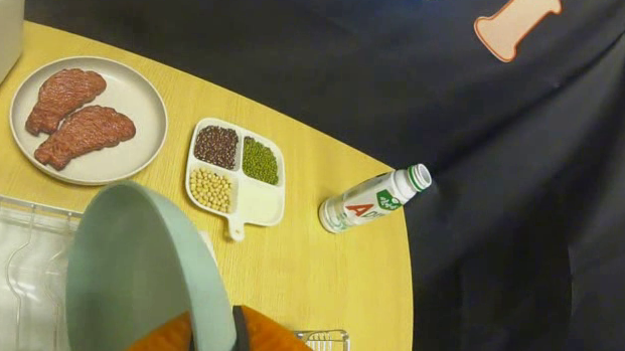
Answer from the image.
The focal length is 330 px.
I'm trying to tell which is farther from the camera, the surface at (239, 30) or the surface at (478, 161).
Answer: The surface at (478, 161).
How far is the surface at (84, 272) from me, looking through this camera (inches)? No need to be exact.
Answer: 7 inches.
dist the pale green plate seen at (133, 281) to the tabletop seen at (334, 281) (inches)? No need to be exact.
Answer: 15 inches.
Checking: how far is the surface at (84, 272) from the surface at (70, 127) (inches)? No need to be exact.
Answer: 9 inches.
Hey, which is nearer the camera, the pale green plate seen at (133, 281) or the tabletop seen at (334, 281)?
Answer: The pale green plate.
quick check: the surface at (438, 56) or the surface at (301, 247) closer to cam?
Answer: The surface at (301, 247).
Which one is closer up, the surface at (70, 127) or the surface at (115, 264)?
Answer: The surface at (115, 264).
Next, the distance between the surface at (301, 247) and the surface at (438, 56). I need it in inches. No need to be exact.
Answer: 21 inches.
